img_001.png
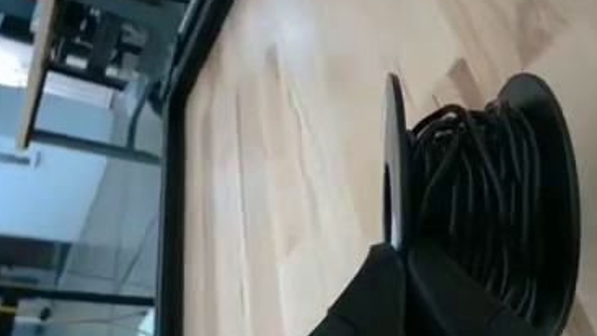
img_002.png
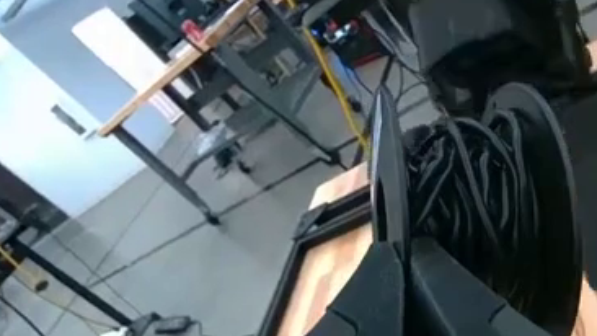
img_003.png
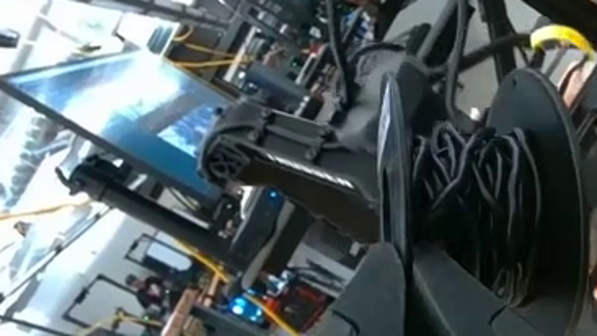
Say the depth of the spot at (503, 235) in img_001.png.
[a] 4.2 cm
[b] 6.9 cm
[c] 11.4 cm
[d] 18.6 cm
[c]
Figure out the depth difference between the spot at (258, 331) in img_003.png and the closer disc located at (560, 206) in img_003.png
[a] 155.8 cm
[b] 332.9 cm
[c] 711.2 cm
[b]
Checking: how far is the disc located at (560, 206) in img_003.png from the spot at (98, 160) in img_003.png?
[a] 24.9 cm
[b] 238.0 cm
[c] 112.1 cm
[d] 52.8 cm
[c]
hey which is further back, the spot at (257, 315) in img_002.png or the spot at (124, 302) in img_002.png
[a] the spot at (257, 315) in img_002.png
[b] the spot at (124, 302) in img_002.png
[b]
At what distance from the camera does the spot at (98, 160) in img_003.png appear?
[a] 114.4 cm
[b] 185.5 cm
[a]
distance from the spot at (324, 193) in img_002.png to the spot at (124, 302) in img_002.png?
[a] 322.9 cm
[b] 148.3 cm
[a]
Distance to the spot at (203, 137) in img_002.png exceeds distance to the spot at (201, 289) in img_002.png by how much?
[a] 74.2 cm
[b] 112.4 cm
[a]
